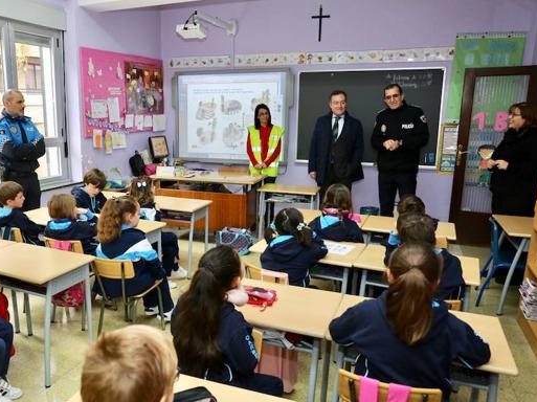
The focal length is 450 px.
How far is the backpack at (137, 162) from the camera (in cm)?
618.0
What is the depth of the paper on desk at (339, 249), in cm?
298.8
